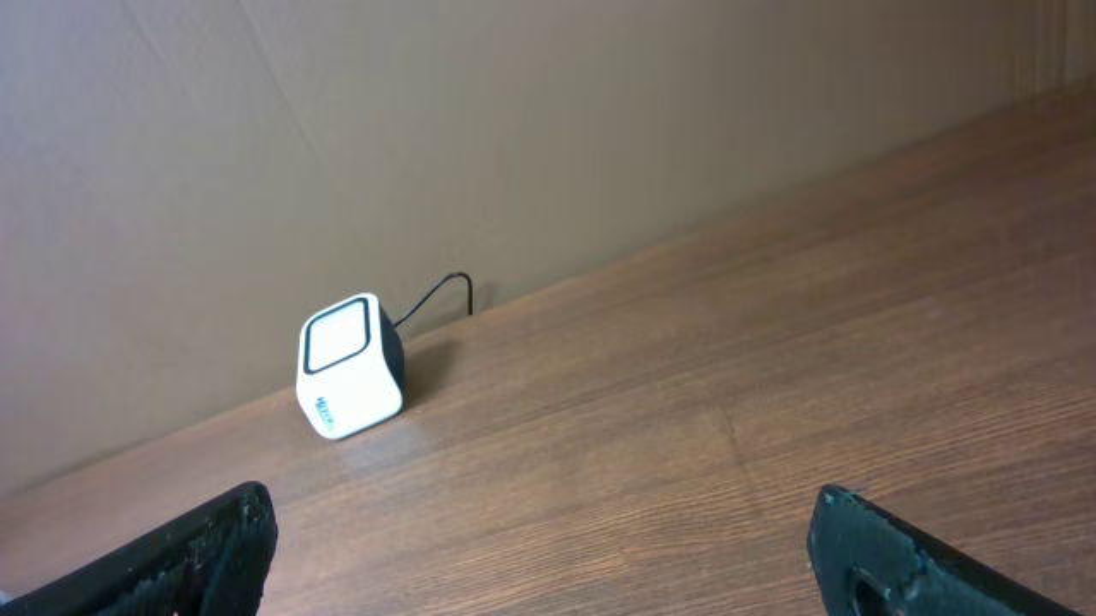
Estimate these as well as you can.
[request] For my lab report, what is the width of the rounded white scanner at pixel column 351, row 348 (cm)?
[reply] 10.2 cm.
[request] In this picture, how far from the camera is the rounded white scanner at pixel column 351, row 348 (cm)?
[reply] 52.0 cm.
